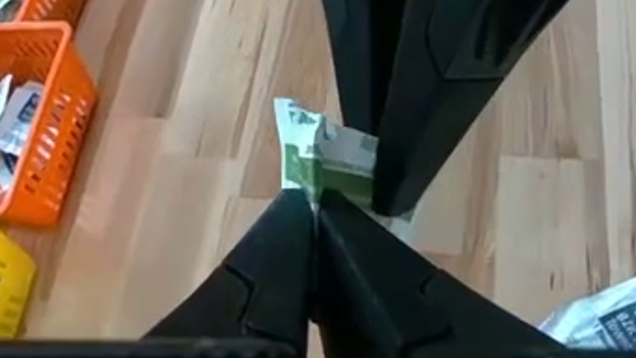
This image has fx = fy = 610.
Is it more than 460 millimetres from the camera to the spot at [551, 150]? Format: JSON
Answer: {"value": false}
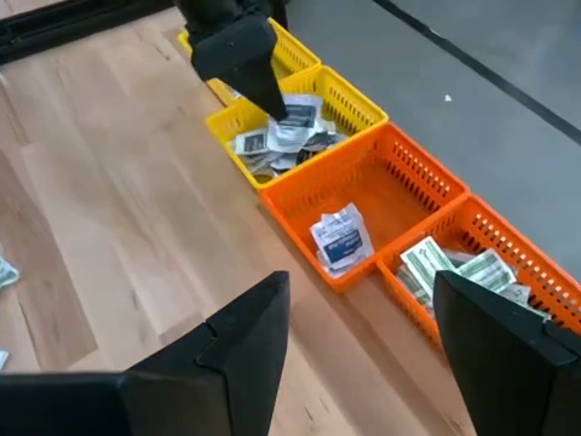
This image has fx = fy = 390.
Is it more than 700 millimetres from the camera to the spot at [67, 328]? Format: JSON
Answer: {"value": false}
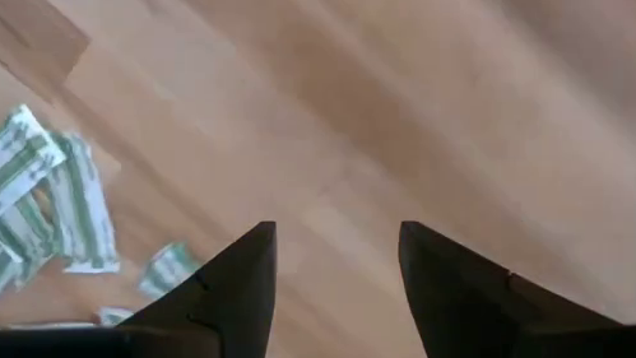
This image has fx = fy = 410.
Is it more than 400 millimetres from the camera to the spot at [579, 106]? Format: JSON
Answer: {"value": false}
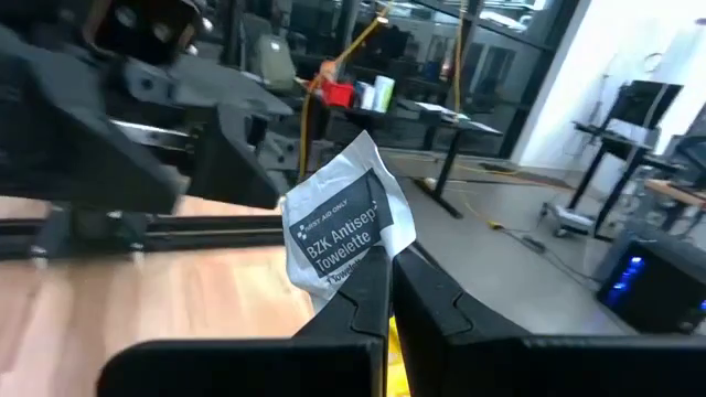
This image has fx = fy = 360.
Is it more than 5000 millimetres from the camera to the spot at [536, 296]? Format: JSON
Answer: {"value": false}
